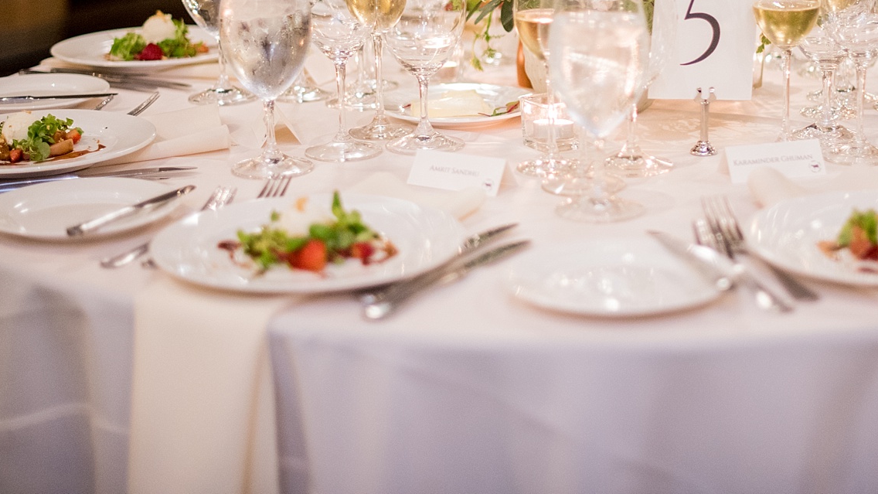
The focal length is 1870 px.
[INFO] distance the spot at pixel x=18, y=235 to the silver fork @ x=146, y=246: 10 centimeters
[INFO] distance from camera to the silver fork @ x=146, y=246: 150 centimeters
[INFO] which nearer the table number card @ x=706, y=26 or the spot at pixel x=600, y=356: The spot at pixel x=600, y=356
